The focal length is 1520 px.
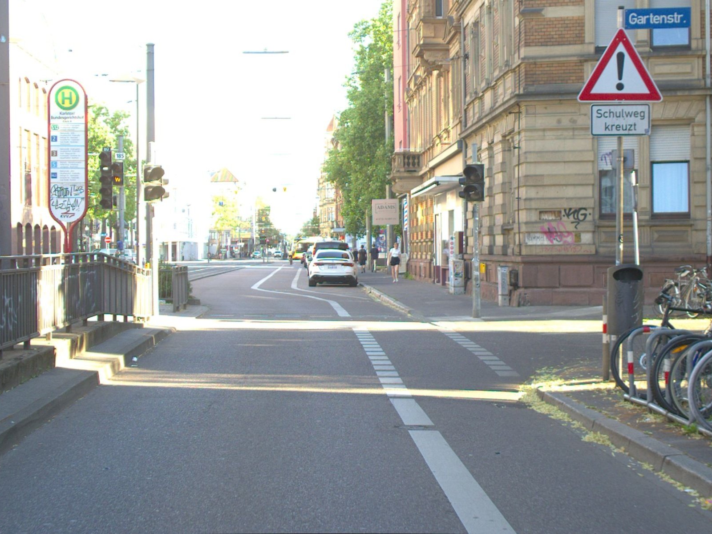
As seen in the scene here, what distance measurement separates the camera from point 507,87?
3930cm

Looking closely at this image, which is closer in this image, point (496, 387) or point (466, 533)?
point (466, 533)

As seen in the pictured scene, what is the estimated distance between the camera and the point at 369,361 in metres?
19.8

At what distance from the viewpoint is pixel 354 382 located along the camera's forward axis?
56.2 ft

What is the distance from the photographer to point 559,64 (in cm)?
3414

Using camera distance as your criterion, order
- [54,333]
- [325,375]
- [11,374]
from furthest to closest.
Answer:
[325,375], [54,333], [11,374]

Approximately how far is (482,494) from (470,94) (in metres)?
39.6

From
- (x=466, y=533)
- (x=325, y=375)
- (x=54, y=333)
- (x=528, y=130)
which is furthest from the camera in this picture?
(x=528, y=130)

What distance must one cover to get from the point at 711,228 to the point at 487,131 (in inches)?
415

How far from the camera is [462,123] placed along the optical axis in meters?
51.3

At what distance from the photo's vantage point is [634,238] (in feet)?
111

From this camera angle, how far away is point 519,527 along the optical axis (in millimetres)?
8466

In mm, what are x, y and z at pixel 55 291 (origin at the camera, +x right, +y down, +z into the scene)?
(-3258, 260, 16461)

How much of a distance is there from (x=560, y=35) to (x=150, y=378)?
63.4ft

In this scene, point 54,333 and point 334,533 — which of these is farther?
point 54,333

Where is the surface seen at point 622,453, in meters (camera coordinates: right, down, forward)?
(2.02, 1.41, 11.64)

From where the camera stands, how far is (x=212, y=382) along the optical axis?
16.8m

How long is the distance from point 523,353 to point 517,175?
17.4 m

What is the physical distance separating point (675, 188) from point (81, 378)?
21387 mm

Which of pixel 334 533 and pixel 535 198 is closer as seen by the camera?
pixel 334 533

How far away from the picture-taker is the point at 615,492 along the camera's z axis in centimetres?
971

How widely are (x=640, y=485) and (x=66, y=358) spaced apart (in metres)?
7.90

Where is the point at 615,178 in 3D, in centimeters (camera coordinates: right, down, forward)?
(582, -197, 3436)
